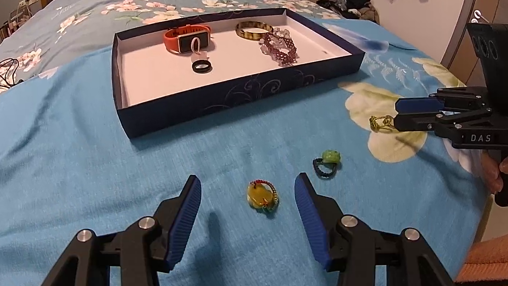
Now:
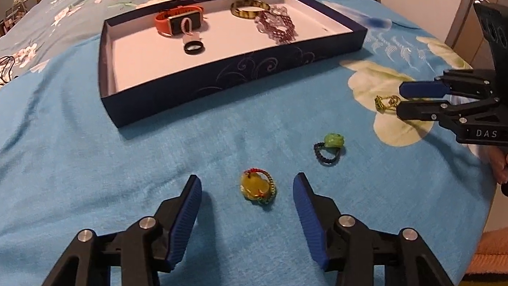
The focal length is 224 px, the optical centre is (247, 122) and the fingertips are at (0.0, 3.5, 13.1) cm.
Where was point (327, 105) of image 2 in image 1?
[326, 125]
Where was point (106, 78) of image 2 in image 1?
[119, 92]
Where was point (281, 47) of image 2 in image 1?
[284, 69]
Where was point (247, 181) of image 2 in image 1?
[253, 191]
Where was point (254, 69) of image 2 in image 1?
[259, 89]
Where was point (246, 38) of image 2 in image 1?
[250, 59]
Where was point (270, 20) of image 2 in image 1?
[273, 42]
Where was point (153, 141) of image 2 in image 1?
[165, 153]
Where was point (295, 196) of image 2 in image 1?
[297, 198]
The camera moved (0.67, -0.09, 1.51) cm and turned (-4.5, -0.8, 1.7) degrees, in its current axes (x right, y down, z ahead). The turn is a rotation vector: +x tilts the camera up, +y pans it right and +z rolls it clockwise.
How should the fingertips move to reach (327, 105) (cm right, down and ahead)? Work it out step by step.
Same point in image 1: (326, 125)
Lens distortion: small
Corrected for the turn = (326, 125) rotated by (4.5, 0.8, -1.7) degrees = (330, 105)
Disparity in x = 330 − 327 = 3 px, too small to triangulate
Depth by eye ≈ 18.4 cm
Right of the camera ≈ 6.9 cm
Down from the camera ≈ -1.4 cm
Offset = (right, down, depth) − fingertips = (6.9, -1.4, 18.4) − (0.0, 3.5, 13.1) = (6.9, -4.9, 5.3) cm
Would closing now pinch that exact spot? no
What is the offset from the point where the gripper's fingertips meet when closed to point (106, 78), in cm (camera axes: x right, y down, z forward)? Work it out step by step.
Same point in image 1: (119, 92)
Lens distortion: too large to triangulate
Depth by eye ≈ 16.2 cm
Right of the camera ≈ -12.2 cm
Down from the camera ≈ -3.7 cm
Offset = (right, down, depth) − fingertips = (-12.2, -3.7, 16.2) − (0.0, 3.5, 13.1) = (-12.2, -7.2, 3.1) cm
Would closing now pinch that exact spot? no
